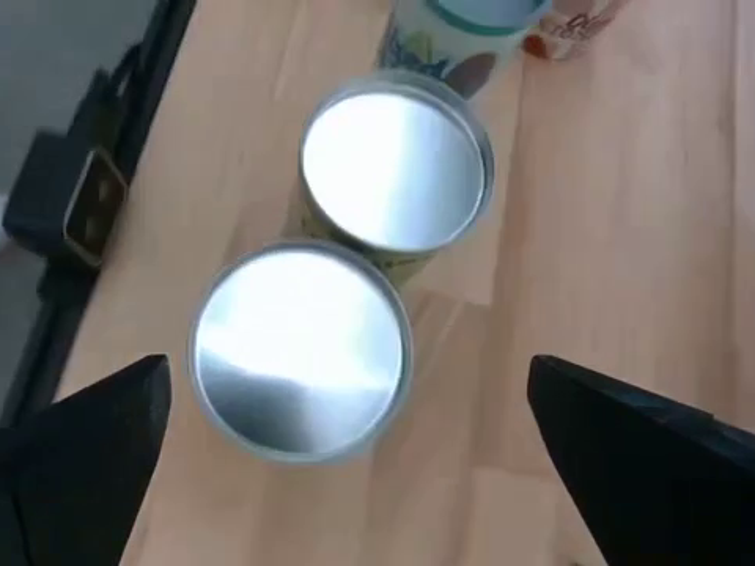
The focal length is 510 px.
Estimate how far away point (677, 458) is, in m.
0.069
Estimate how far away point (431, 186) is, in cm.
16.9
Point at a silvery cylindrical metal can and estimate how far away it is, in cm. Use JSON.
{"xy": [395, 148], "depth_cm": 17.1}
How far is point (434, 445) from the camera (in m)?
0.243
